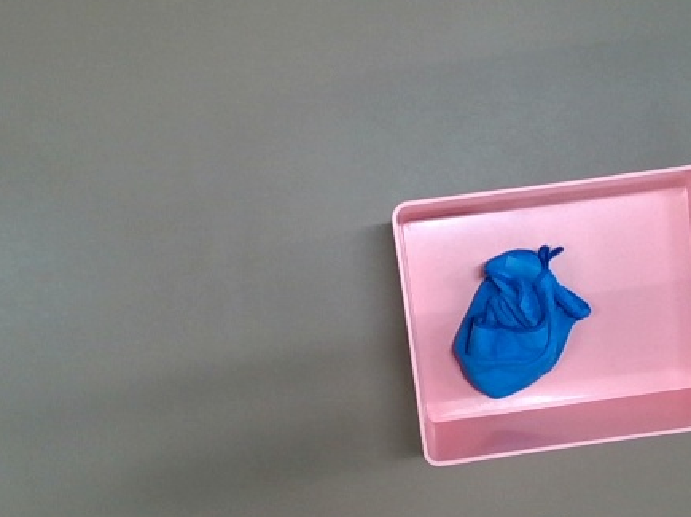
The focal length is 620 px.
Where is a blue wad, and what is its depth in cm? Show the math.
Location: (513, 330)
Endpoints: (477, 290), (564, 348)
Apparent size = sqrt((564 - 477)^2 + (348 - 290)^2) = 105 px
True size ≈ 10.6 cm
Distance from the camera = focal length * true size / apparent size = 620 * 10.6 / 105 = 62.6 cm
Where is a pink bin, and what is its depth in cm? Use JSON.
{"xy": [585, 439], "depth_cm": 57.1}
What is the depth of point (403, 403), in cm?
65.6
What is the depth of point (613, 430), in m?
0.58
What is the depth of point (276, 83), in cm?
61.6
